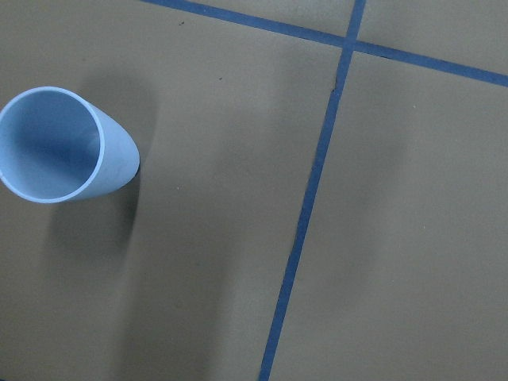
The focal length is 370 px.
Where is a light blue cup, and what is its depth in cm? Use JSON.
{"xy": [66, 152], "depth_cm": 32.6}
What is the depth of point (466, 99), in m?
0.34
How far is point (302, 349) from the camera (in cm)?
33.7
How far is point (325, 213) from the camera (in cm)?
33.8
